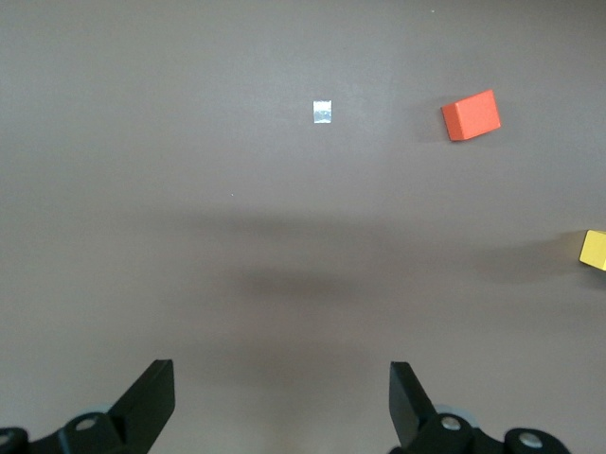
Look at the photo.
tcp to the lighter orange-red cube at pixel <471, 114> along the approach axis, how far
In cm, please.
About 31.4 cm.

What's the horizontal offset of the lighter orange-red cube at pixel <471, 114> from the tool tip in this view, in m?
For the lighter orange-red cube at pixel <471, 114>: 0.218 m right.

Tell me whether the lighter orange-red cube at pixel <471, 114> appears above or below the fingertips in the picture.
In the picture, the lighter orange-red cube at pixel <471, 114> is above the fingertips.

